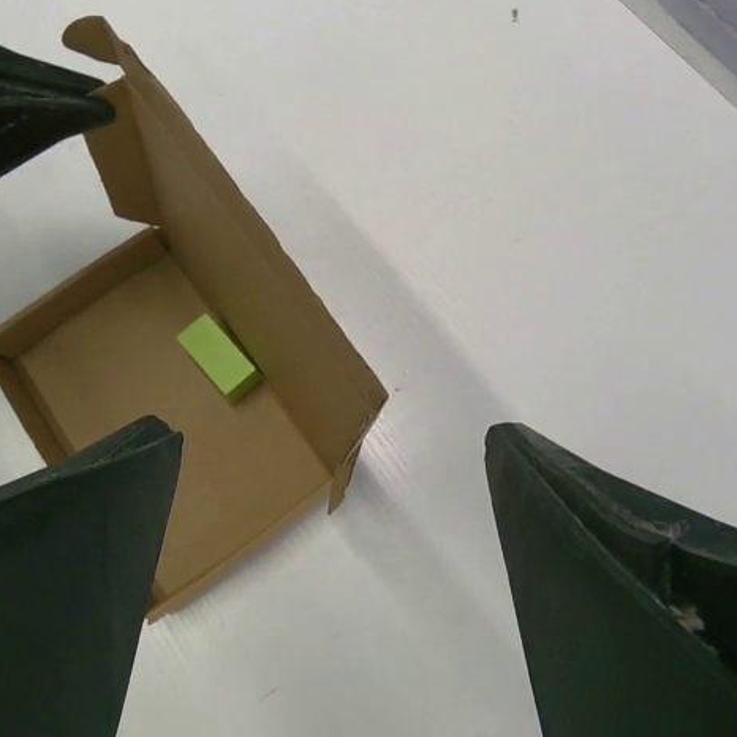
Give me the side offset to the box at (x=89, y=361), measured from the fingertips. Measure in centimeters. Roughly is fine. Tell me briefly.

Close to 16 centimetres left.

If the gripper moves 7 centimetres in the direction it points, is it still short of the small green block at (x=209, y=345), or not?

yes

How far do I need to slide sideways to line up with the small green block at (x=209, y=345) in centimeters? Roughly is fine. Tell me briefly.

8 centimetres left, approximately.

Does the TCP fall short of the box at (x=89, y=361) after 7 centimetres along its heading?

yes

